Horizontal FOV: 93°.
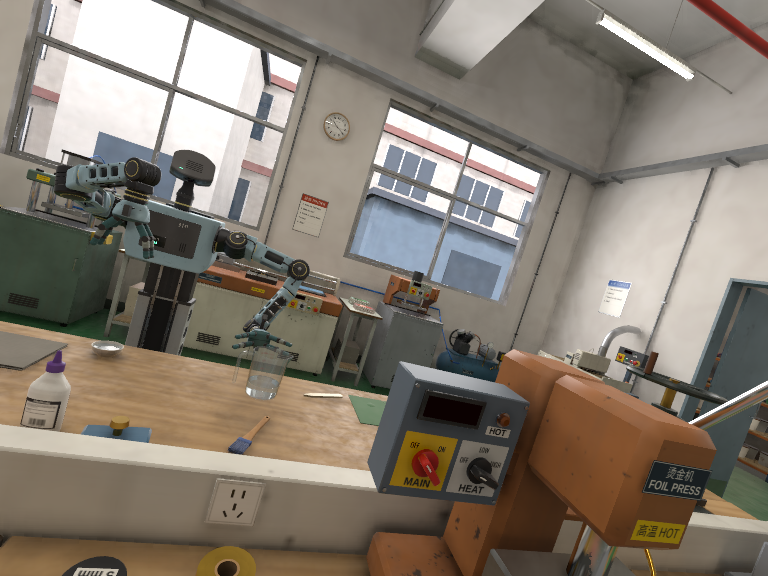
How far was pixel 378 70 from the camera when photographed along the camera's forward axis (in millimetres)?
4048

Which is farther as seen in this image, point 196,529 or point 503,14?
point 503,14

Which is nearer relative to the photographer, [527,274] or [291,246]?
[291,246]

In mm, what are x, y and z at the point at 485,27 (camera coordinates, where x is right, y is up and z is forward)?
(980, 2516, 3547)

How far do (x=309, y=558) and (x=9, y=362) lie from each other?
3.050ft

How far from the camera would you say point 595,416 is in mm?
478

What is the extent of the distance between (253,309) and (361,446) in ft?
8.873

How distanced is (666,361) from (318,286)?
3.724 meters

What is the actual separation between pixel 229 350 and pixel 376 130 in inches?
115.71

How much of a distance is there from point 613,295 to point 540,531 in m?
4.695

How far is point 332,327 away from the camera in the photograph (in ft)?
12.258

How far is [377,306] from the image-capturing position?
4.475 m

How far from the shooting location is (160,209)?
1406mm

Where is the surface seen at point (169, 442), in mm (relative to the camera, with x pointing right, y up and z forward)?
(-493, -355, 844)

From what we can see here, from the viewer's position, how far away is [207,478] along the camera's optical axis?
60.3cm

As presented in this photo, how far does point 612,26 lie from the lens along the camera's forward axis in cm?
334.1

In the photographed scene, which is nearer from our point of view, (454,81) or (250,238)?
(250,238)

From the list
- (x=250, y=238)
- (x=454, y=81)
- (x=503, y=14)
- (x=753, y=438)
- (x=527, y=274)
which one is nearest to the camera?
(x=250, y=238)

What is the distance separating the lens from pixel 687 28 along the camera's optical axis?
4073mm

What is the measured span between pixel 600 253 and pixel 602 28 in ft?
8.922

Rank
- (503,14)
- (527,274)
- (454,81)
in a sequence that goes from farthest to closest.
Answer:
(527,274)
(454,81)
(503,14)

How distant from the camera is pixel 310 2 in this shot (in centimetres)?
395.2

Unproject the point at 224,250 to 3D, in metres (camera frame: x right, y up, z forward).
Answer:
(-0.667, 0.157, 1.536)
